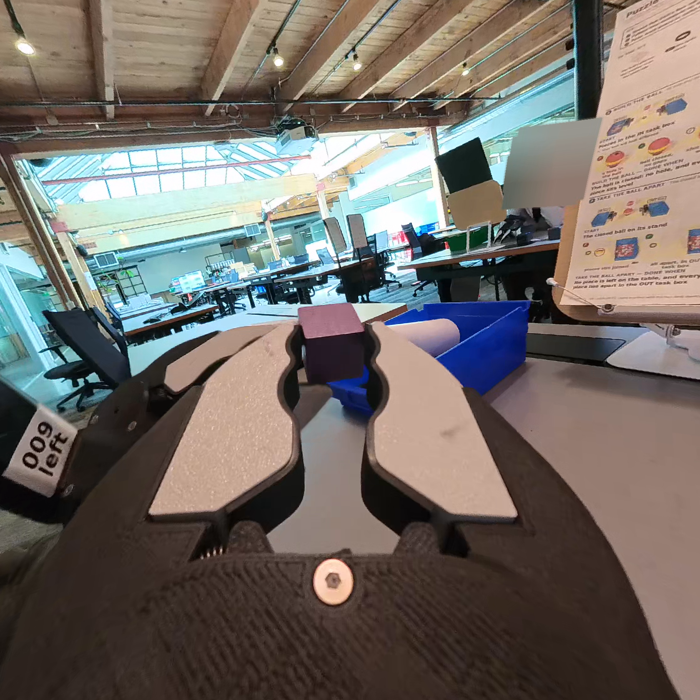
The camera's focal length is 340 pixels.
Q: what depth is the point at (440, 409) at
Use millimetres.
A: Around 88 millimetres.
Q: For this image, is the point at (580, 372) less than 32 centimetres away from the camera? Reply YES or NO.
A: NO
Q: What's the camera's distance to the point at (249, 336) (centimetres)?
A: About 16.8 centimetres from the camera.
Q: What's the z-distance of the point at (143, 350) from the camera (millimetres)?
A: That's 1436 millimetres.
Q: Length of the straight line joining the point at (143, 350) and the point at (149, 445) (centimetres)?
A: Around 161.5 centimetres, point to point.
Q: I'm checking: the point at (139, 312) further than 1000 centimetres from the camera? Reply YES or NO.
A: NO
